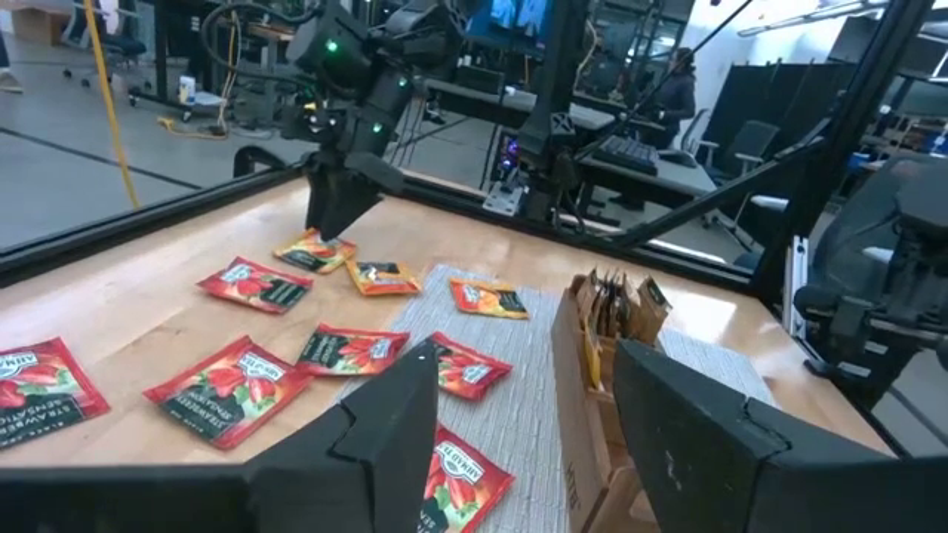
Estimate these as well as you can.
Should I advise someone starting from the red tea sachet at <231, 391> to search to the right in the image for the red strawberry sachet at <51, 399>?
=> no
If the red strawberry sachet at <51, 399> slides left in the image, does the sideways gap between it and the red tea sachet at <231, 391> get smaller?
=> no
